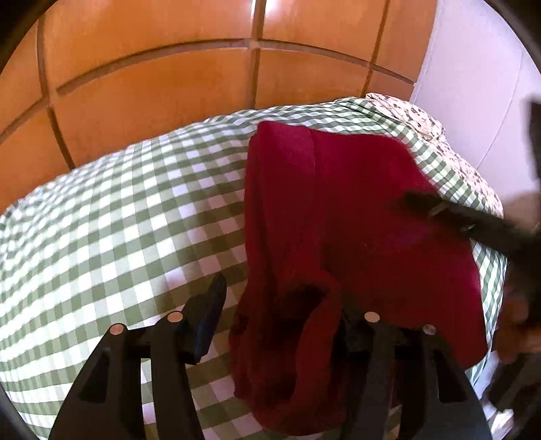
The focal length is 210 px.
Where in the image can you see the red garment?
(338,216)

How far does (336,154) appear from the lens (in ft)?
0.529

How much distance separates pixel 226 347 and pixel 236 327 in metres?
0.017

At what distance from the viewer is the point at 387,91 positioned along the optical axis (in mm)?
531

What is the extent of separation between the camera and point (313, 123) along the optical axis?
32.3 cm

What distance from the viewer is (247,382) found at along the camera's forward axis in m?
0.090

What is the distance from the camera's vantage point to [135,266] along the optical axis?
0.455ft

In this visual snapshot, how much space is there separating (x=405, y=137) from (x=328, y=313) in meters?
0.471

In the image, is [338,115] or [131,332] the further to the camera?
[338,115]

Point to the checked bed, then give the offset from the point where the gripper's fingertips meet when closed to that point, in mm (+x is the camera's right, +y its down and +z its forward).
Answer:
[135,210], offset (-127, -50, 39)

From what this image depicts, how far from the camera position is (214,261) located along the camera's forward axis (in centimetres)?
15.3

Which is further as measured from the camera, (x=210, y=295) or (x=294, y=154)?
(x=294, y=154)

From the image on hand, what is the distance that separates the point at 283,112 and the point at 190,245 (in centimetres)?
30.4

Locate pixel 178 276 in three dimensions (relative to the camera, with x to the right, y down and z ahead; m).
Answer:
(-0.067, 0.037, 0.141)

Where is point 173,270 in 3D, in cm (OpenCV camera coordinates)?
(-7.1, 3.3, 14.2)

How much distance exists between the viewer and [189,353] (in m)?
0.061

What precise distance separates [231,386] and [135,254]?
0.124 m

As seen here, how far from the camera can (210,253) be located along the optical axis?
15.6cm

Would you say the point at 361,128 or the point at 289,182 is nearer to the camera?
the point at 289,182
